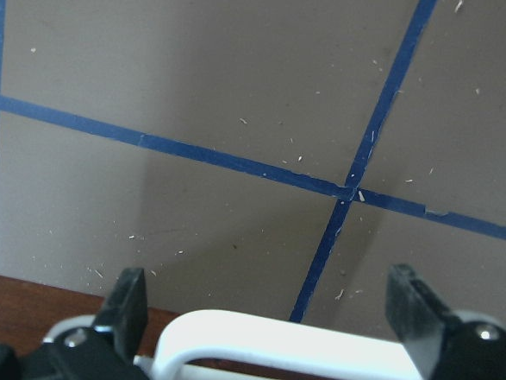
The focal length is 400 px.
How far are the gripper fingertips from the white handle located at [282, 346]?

3.1 cm

